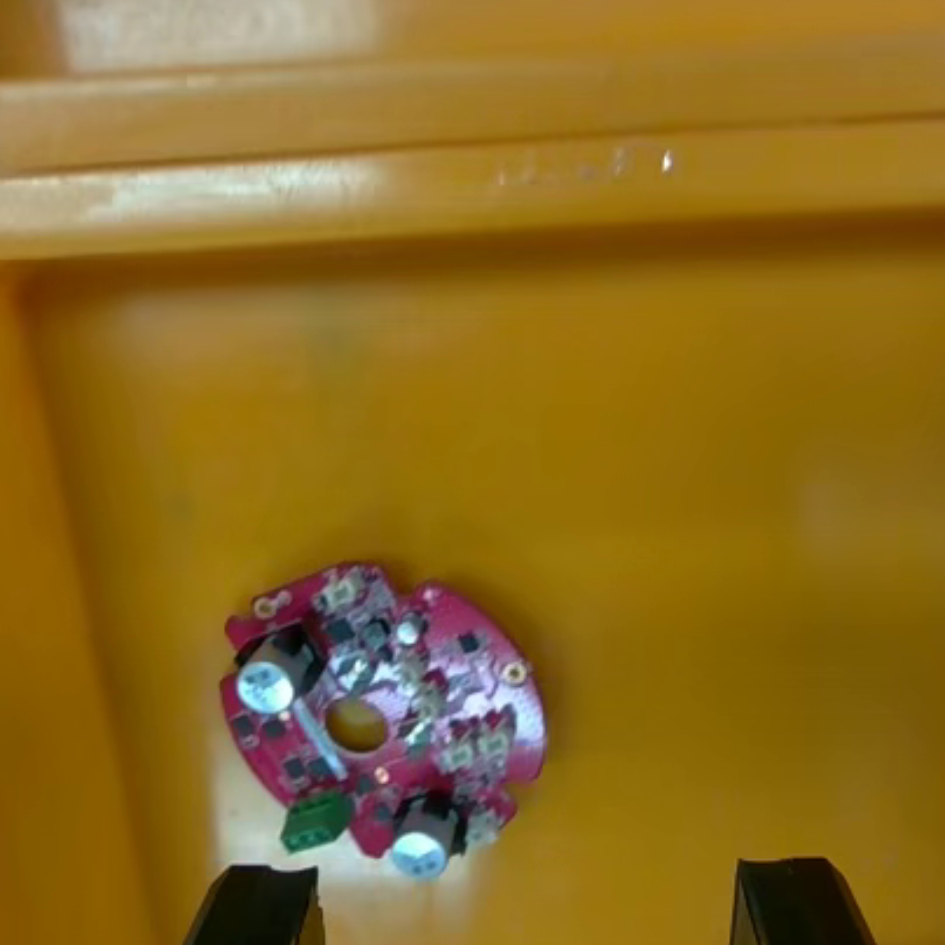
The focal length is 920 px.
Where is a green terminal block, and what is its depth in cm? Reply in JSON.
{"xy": [316, 819], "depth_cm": 25.5}
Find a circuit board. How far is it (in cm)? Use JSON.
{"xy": [443, 709], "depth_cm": 25.0}
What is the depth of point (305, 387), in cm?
24.0
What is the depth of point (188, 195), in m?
0.164
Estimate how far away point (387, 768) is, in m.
0.260
